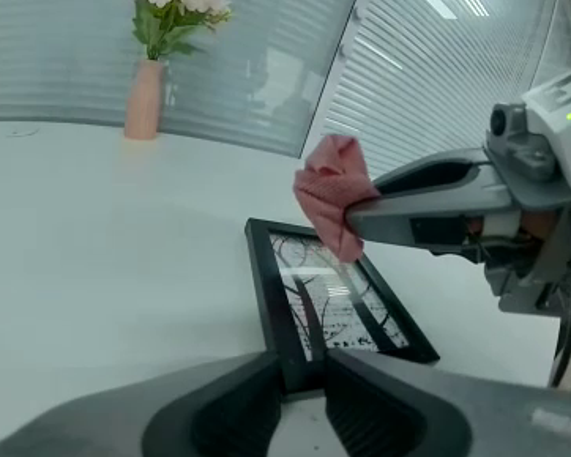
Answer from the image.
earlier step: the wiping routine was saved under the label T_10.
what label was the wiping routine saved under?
it was saved under the label T_10.

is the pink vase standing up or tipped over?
the vase is standing upright.

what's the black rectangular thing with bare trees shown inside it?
it's a picture frame.

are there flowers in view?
yes, there are

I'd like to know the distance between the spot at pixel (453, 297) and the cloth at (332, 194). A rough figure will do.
0.20 meters

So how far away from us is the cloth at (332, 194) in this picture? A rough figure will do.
0.16 meters

